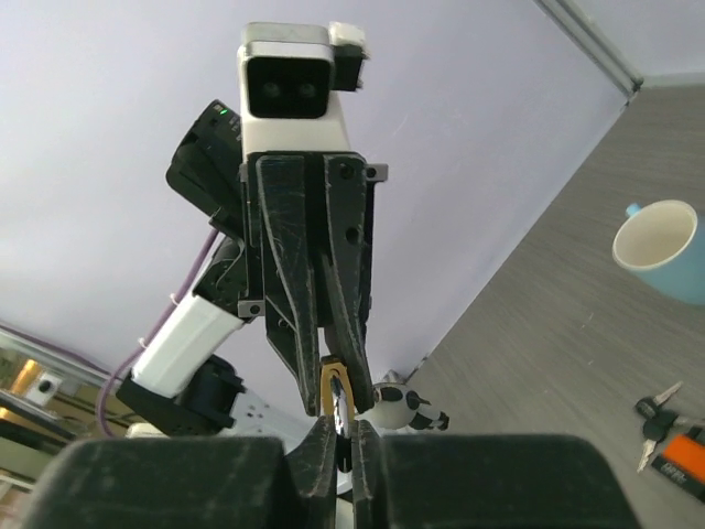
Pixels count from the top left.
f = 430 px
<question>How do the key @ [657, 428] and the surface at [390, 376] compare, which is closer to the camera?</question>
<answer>The key @ [657, 428].</answer>
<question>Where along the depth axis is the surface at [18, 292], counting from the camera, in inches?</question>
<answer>24.8 inches.</answer>
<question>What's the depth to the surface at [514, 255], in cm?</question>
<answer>65.2 centimeters.</answer>
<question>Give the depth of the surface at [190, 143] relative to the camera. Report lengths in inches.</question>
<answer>12.3 inches.</answer>
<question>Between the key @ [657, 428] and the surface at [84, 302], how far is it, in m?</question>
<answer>0.755 meters.</answer>
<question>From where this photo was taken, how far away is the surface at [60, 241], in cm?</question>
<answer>62.3 centimeters.</answer>
